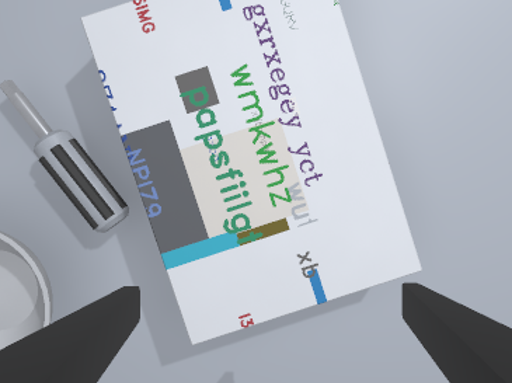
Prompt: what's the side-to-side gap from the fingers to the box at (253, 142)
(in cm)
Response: 1cm left

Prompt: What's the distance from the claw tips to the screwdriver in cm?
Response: 15cm

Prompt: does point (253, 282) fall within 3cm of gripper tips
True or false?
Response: false

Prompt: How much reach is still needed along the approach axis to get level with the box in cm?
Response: 7cm

